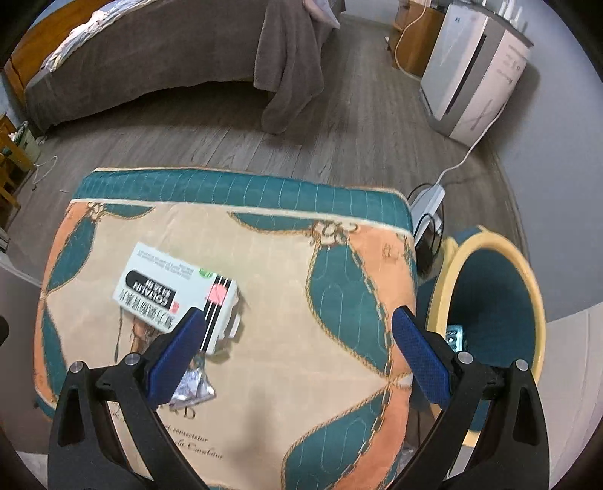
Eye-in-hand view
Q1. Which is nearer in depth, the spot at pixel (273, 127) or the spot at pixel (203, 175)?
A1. spot at pixel (203, 175)

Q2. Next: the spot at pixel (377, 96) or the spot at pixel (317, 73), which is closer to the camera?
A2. spot at pixel (317, 73)

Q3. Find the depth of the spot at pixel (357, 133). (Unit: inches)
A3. 25.9

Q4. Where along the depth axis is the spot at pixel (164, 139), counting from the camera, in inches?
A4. 24.1

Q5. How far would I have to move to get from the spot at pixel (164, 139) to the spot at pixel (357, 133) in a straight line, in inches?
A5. 24.7

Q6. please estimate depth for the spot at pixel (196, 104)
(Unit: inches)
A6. 27.3

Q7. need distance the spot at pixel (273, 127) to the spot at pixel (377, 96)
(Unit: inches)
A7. 20.4

